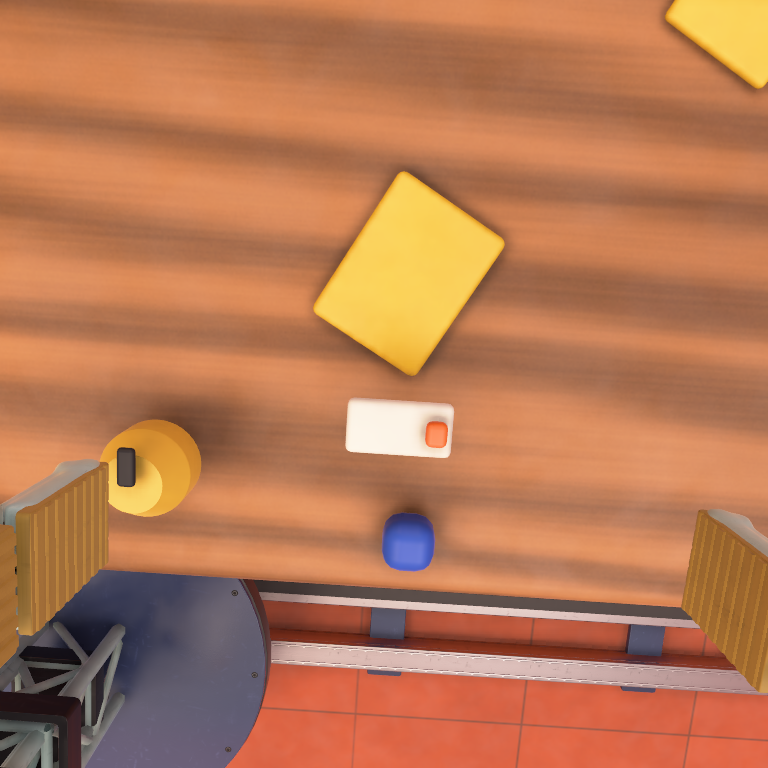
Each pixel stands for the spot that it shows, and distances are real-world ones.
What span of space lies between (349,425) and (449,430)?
0.153 ft

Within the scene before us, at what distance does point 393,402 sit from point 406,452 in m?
0.025

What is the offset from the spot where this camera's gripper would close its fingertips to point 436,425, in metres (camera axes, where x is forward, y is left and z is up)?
(0.098, -0.019, 0.027)

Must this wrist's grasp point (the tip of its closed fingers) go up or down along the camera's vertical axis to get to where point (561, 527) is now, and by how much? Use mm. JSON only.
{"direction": "down", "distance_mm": 34}

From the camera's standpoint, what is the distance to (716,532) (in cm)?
18.6

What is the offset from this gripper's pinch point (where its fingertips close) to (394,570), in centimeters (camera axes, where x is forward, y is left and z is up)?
(17.0, -0.1, -6.0)

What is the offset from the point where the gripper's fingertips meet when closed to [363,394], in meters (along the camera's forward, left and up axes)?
(0.152, 0.016, 0.040)

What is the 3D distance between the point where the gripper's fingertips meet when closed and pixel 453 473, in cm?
16.3

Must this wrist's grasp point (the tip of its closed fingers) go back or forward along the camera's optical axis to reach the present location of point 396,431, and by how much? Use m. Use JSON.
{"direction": "forward", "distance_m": 0.106}

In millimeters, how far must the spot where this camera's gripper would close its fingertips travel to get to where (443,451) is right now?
111

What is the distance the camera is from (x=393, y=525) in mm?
343

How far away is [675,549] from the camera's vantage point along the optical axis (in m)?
0.367

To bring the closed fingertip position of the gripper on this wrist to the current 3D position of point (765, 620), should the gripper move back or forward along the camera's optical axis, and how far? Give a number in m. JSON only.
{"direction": "back", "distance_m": 0.040}

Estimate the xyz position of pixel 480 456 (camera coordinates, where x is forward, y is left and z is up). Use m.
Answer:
(0.358, -0.053, -0.040)

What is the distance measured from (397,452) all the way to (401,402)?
0.078 feet

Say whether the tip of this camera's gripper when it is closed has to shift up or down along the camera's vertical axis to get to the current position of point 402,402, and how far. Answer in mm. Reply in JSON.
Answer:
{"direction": "up", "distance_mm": 37}

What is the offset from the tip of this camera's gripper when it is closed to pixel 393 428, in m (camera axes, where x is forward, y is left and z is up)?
(0.106, 0.000, 0.025)

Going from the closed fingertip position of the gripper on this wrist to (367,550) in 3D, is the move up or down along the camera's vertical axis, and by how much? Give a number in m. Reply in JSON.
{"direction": "down", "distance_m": 0.048}

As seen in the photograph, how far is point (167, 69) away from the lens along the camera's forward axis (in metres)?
0.323

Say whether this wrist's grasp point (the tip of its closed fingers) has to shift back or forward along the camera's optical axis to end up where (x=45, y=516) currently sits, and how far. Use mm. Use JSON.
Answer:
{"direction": "back", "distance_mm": 38}
